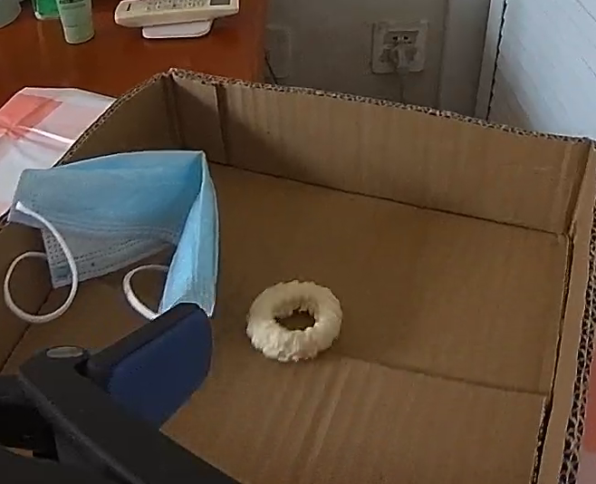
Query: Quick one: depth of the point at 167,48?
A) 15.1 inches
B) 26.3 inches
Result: B) 26.3 inches
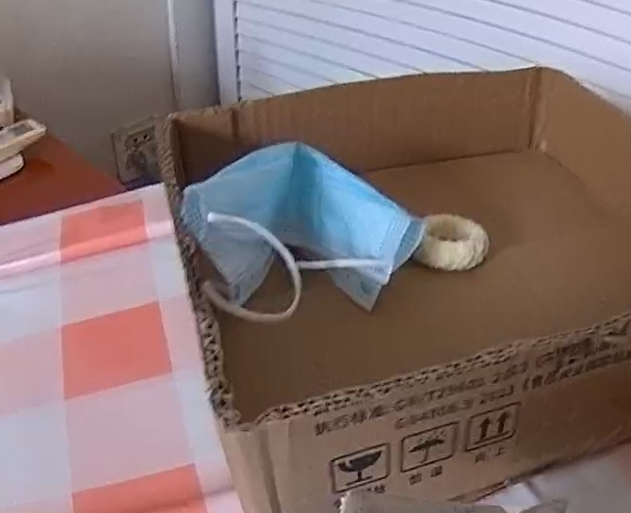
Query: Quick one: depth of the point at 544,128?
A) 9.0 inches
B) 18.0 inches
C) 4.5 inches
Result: B) 18.0 inches
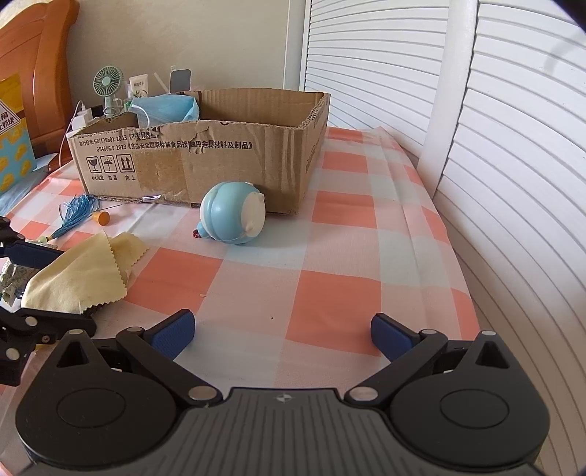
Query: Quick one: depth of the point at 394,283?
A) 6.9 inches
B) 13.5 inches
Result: A) 6.9 inches
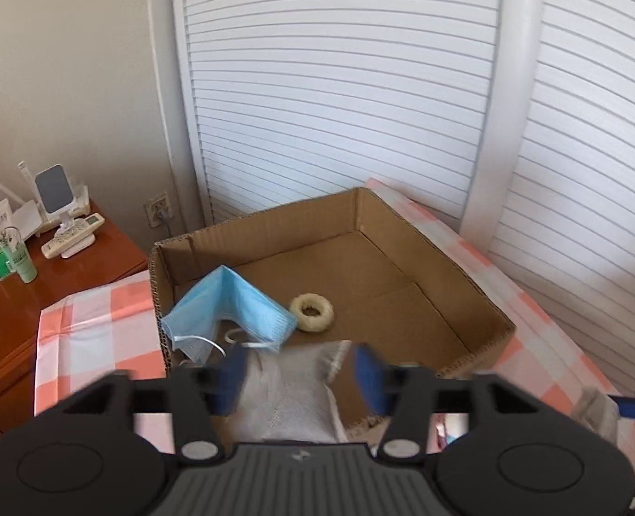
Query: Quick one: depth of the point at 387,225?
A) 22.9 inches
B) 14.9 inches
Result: B) 14.9 inches
